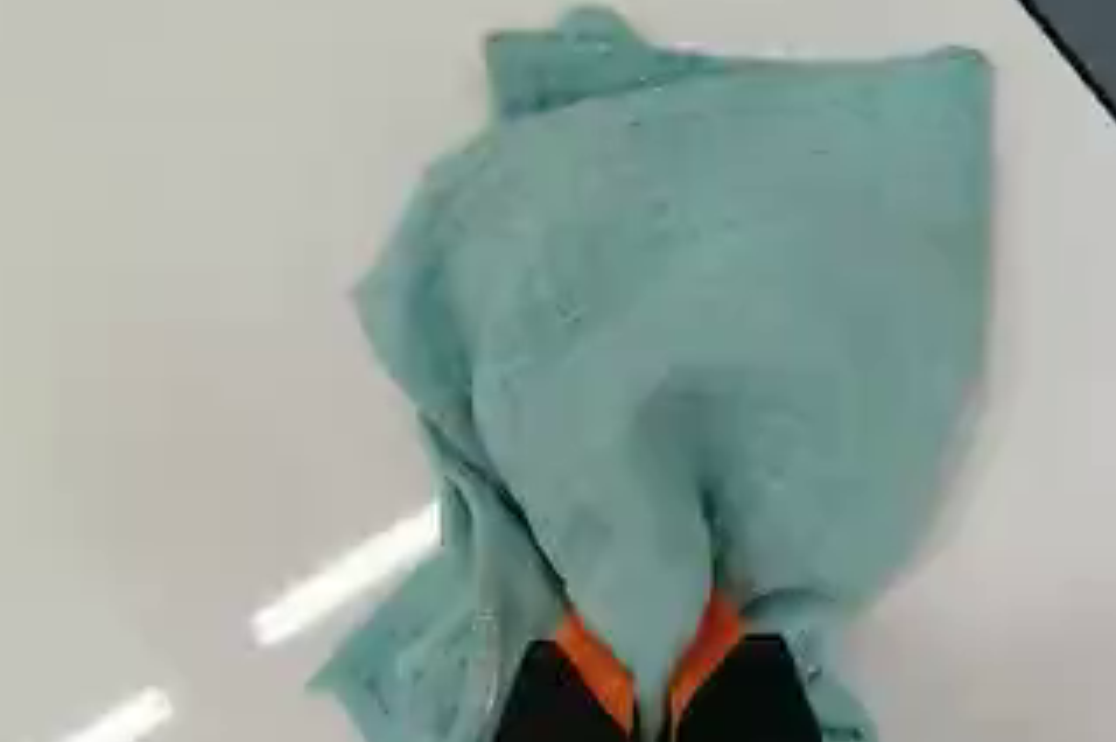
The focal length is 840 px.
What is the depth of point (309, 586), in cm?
24.7
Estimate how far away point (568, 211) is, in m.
0.186
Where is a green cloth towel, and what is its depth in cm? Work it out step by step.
Pixel: (676, 309)
Edge pixels: (411, 396), (951, 450)
Apparent span = sqrt((951 - 411)**2 + (450 - 396)**2) = 543 px
Real span ~ 12.4 cm
Depth = focal length * real span / apparent span = 840 * 12.4 / 543 = 19.2 cm
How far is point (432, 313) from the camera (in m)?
0.193
